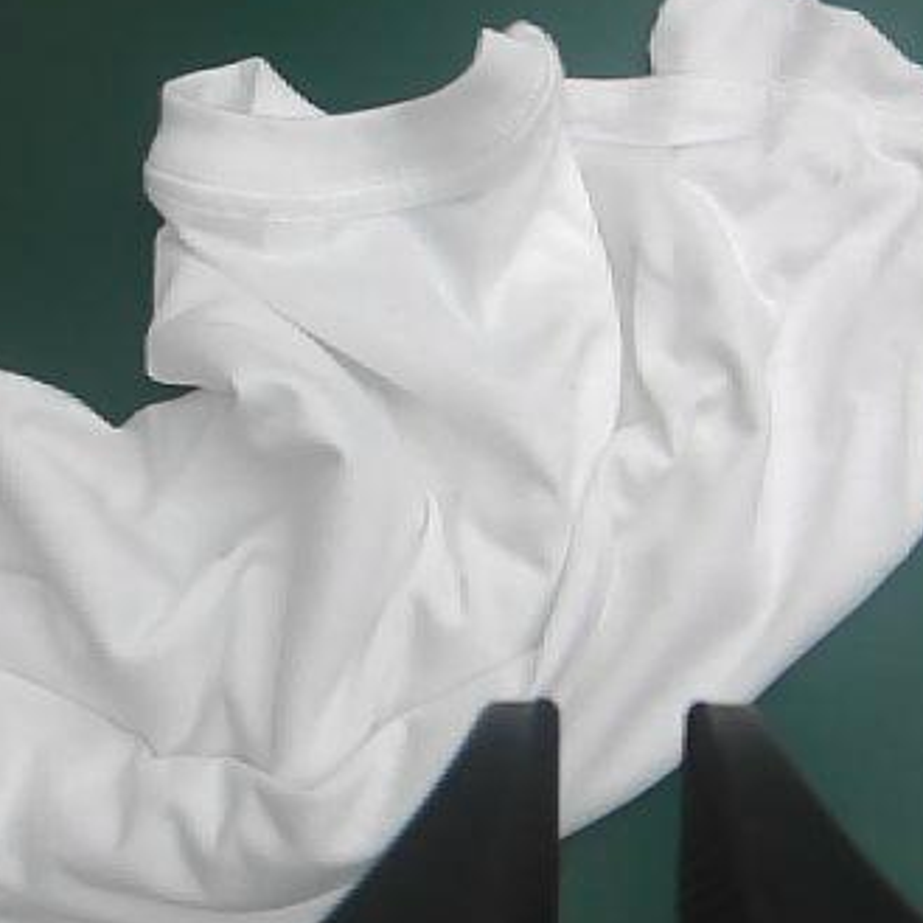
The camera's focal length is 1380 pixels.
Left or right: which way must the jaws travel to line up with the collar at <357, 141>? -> Left
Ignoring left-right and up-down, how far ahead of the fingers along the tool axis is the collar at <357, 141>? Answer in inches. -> 10.6 in
